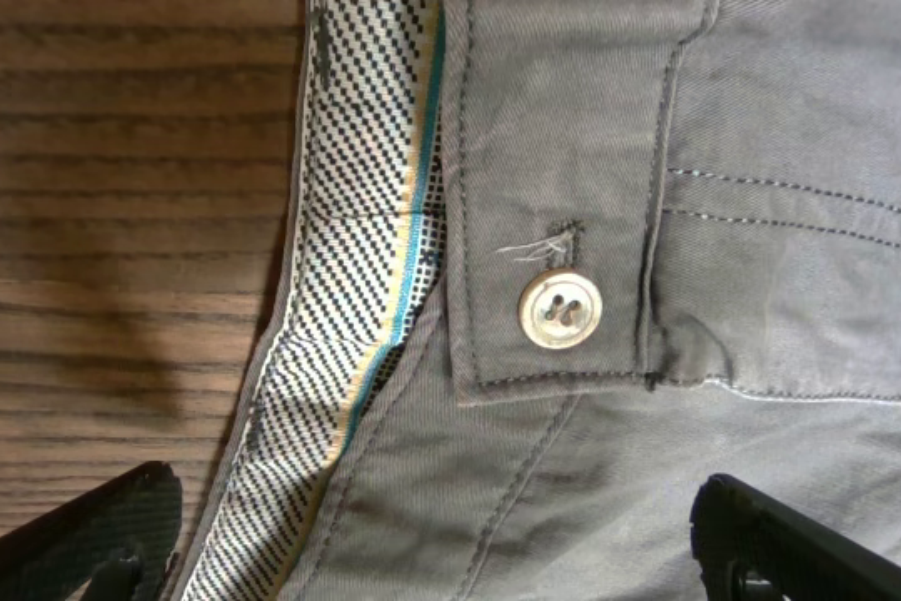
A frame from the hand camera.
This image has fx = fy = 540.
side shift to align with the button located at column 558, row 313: right: 2.3 cm
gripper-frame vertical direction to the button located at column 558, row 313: up
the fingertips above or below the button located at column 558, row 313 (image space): below
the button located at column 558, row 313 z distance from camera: 10.5 cm
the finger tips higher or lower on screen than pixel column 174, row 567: higher
